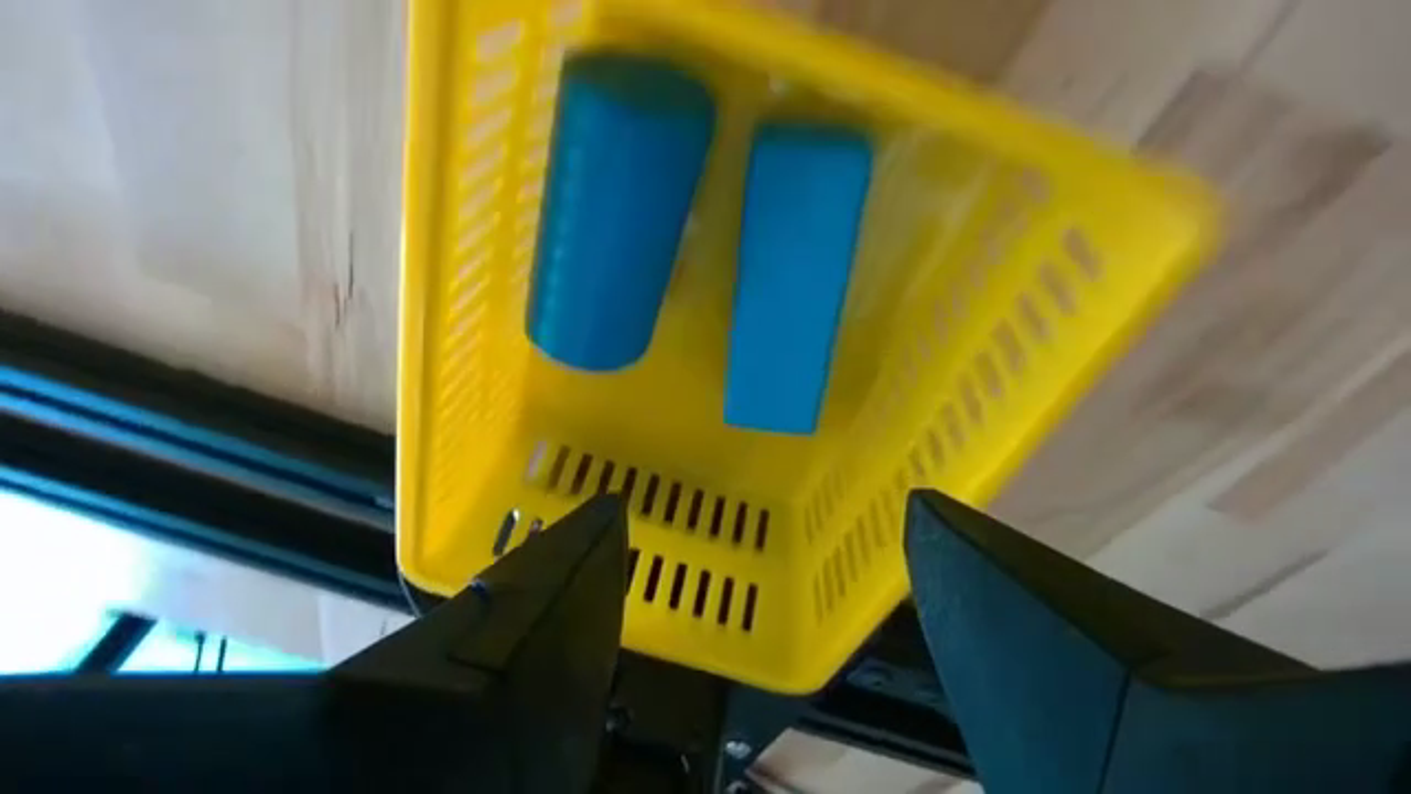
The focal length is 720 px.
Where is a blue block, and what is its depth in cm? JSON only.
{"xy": [810, 157], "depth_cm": 13.6}
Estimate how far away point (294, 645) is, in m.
0.341
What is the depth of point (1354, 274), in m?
0.157
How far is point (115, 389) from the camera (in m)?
0.218
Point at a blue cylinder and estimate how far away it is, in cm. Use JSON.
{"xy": [633, 122], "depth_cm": 12.6}
